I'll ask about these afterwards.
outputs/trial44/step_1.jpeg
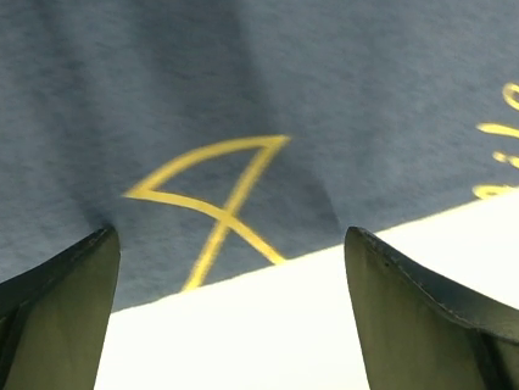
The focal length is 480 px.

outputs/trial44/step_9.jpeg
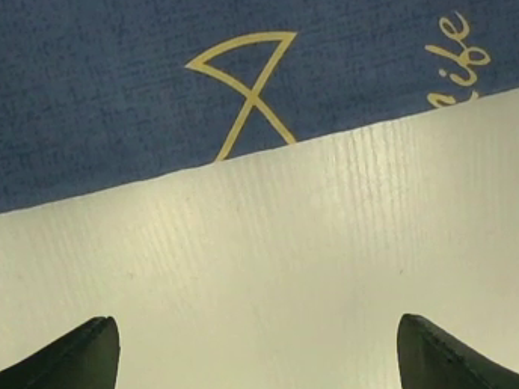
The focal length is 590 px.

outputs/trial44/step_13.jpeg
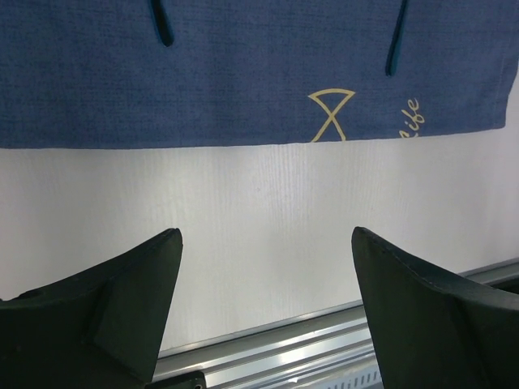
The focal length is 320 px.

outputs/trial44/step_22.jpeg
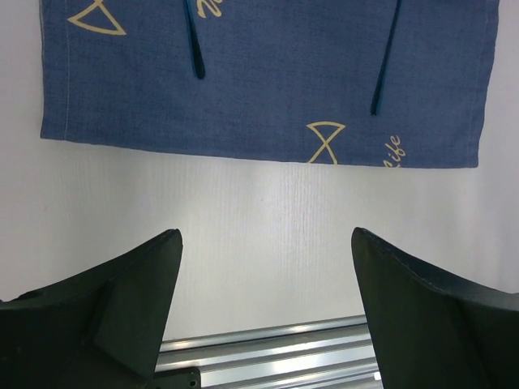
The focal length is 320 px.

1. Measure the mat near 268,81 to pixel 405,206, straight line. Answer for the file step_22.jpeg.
Estimated: 25.2 centimetres.
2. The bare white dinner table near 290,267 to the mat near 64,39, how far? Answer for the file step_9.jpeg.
Estimated: 15.0 centimetres.
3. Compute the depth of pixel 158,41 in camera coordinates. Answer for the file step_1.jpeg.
It's about 11.3 centimetres away.
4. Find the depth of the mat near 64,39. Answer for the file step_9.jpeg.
24.6 centimetres or so.
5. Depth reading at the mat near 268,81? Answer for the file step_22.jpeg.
About 35.3 centimetres.
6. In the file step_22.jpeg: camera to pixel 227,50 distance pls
It's about 33.4 centimetres away.
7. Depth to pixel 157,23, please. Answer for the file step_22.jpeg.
Around 31.0 centimetres.
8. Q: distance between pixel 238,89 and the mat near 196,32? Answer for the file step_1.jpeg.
Straight line: 1.9 centimetres.
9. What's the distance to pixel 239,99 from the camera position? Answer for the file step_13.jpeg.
The depth is 27.9 centimetres.
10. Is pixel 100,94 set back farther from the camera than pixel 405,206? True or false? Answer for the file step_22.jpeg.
false
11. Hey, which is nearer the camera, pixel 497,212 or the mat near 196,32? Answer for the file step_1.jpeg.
The mat near 196,32 is closer.
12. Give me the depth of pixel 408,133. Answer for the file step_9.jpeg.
Maybe 29.6 centimetres.
